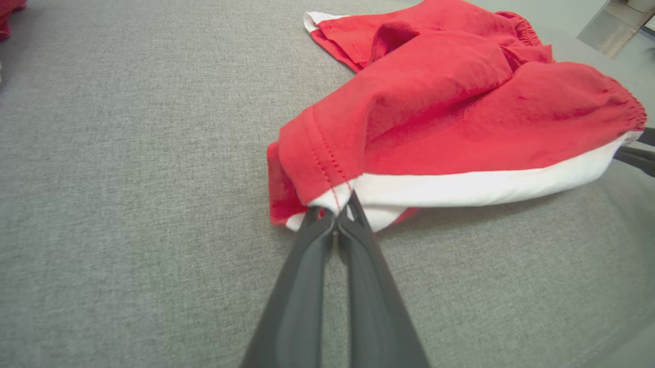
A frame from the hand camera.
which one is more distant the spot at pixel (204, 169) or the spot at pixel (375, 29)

the spot at pixel (375, 29)

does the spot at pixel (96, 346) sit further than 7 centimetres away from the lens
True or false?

true

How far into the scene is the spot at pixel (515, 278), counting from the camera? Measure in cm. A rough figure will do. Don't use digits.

fifteen centimetres

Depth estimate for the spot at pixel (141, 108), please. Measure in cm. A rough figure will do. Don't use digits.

sixteen centimetres

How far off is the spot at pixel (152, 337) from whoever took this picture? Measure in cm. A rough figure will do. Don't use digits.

ten centimetres

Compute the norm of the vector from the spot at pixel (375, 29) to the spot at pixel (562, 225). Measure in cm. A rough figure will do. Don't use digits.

twenty-three centimetres

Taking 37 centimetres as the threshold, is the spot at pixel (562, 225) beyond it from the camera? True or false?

false

